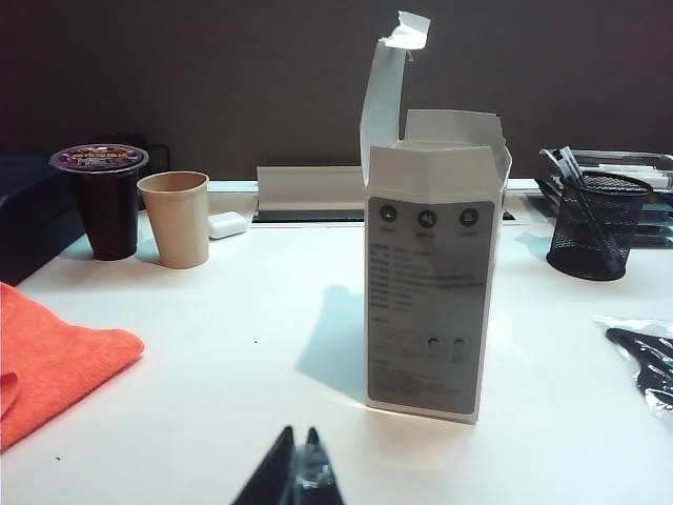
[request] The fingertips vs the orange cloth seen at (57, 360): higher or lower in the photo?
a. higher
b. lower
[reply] b
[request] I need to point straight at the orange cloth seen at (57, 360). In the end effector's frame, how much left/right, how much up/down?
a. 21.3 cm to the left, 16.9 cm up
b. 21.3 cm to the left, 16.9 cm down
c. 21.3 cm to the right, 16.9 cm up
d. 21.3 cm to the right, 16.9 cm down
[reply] b
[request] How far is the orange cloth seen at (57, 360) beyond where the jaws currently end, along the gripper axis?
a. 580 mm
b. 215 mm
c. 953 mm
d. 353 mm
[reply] b
